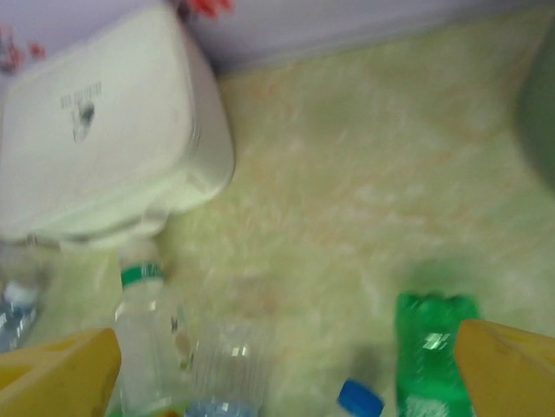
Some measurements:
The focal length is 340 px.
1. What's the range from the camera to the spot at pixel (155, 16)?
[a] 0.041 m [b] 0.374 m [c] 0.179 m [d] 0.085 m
[b] 0.374 m
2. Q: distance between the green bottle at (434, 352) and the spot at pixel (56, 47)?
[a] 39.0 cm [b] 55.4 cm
[b] 55.4 cm
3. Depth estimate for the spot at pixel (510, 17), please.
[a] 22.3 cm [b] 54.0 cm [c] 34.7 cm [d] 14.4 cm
[c] 34.7 cm
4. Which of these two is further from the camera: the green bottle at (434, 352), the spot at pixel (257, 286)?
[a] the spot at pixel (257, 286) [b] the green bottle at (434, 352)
[a] the spot at pixel (257, 286)
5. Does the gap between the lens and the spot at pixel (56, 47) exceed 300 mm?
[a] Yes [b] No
[a] Yes
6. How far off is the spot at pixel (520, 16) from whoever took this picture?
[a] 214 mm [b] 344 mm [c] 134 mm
[b] 344 mm
